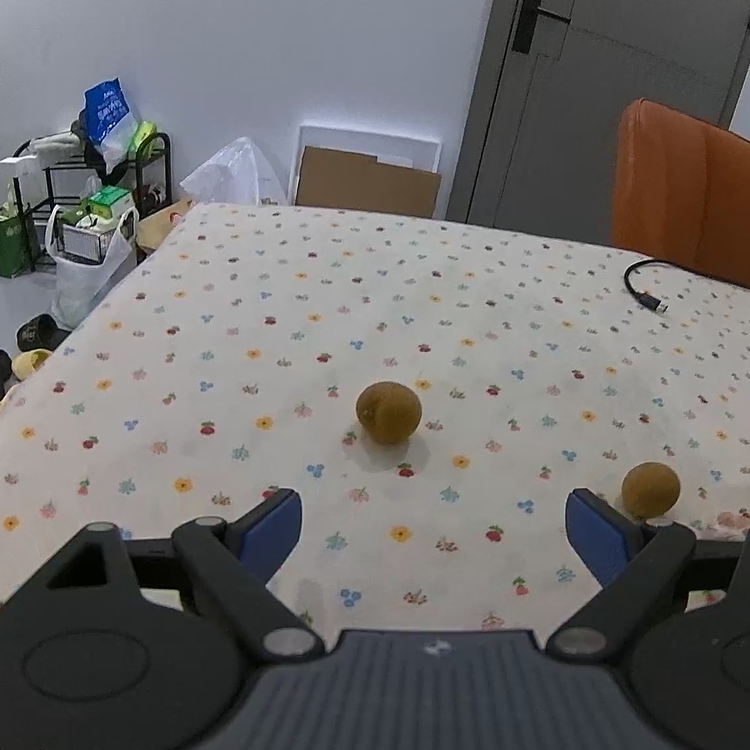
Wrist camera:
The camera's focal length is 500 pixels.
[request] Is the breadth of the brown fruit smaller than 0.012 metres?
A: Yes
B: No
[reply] B
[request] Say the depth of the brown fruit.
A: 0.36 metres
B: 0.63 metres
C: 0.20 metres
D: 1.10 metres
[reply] C
